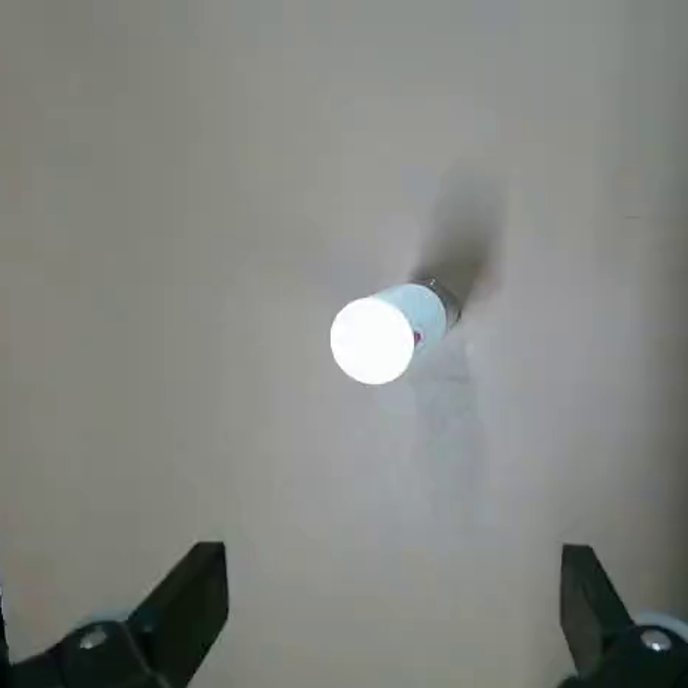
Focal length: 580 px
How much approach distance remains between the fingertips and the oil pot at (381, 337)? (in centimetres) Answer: That'd be 24.4cm.
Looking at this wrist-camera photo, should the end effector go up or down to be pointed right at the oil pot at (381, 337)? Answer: It's up.
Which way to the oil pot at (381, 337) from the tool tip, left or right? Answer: Confirmed: left.
